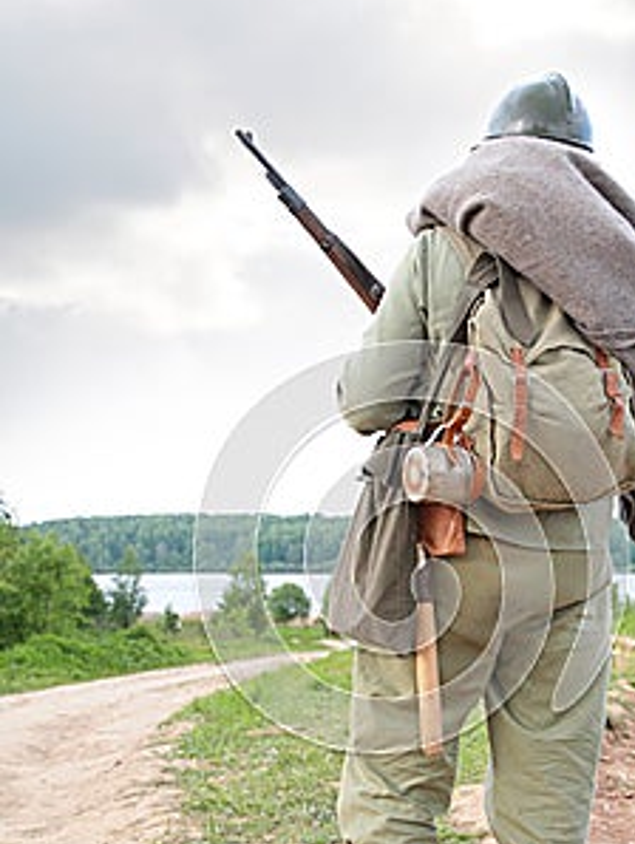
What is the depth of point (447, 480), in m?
2.793
